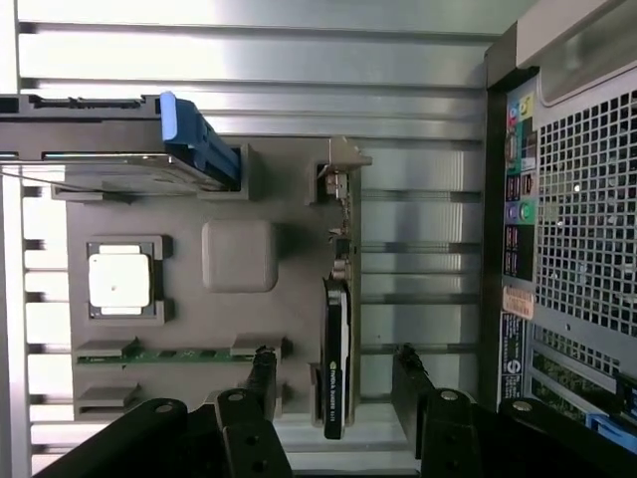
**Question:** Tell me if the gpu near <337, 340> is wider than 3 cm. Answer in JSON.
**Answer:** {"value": false}

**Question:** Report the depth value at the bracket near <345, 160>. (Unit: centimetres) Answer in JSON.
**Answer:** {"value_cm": 17.3}

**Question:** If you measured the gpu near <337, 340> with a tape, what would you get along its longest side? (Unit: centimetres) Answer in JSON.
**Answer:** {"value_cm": 9.4}

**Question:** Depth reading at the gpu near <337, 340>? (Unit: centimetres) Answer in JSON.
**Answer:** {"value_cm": 22.2}

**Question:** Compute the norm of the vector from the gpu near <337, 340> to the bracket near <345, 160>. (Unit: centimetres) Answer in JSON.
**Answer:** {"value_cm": 10.3}

